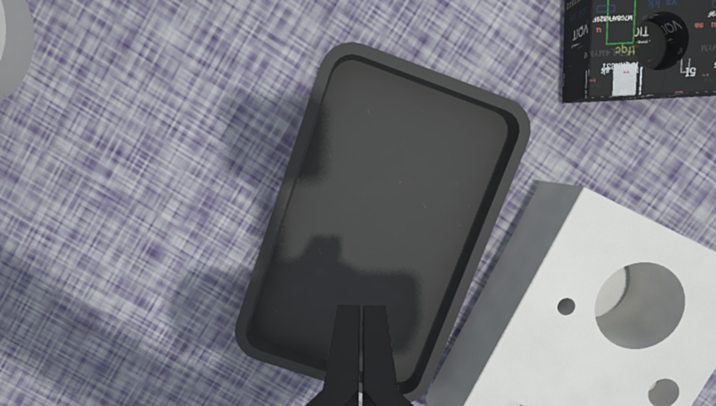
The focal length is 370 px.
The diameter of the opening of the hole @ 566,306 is 9 millimeters.
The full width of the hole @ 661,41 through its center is 28 millimeters.
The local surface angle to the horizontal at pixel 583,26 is 90 deg.
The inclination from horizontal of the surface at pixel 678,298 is 90 deg.
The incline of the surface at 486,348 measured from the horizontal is 90 deg.
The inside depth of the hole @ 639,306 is 38 millimeters.
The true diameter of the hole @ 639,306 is 47 millimeters.
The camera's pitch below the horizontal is 82 deg.
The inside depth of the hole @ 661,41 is 13 millimeters.
